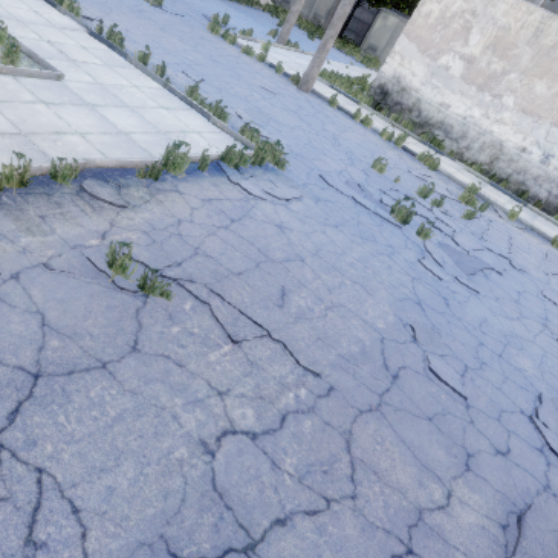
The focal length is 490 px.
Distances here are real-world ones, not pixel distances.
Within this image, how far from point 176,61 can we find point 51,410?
500 inches

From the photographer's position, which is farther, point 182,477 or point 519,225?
point 519,225

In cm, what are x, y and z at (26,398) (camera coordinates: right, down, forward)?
(-201, 95, 360)

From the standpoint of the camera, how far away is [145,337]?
188 inches

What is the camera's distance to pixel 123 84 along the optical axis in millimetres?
10379

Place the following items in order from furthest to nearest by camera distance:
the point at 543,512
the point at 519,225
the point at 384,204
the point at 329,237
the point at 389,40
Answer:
1. the point at 389,40
2. the point at 519,225
3. the point at 384,204
4. the point at 329,237
5. the point at 543,512

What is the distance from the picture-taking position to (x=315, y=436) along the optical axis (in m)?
4.88

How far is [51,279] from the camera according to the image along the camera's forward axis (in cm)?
475

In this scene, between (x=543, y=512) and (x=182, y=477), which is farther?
(x=543, y=512)

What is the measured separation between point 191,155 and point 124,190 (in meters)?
2.15

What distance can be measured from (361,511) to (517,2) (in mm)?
19966

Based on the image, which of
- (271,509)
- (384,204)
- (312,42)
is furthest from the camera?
(312,42)

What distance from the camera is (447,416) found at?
628 centimetres

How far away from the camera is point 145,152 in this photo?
27.0ft

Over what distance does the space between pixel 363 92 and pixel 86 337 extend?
21.3 metres

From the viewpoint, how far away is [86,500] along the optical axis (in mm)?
3240

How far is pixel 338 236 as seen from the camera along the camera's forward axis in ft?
30.2

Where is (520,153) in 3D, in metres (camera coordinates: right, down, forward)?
(8.69, -4.60, 19.85)

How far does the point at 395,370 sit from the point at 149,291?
10.9ft

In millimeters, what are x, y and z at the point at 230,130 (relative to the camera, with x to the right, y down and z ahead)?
(-1152, -3269, 10859)

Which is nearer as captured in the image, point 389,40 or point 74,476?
point 74,476

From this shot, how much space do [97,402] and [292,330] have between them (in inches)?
108

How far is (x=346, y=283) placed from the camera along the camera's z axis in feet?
25.7
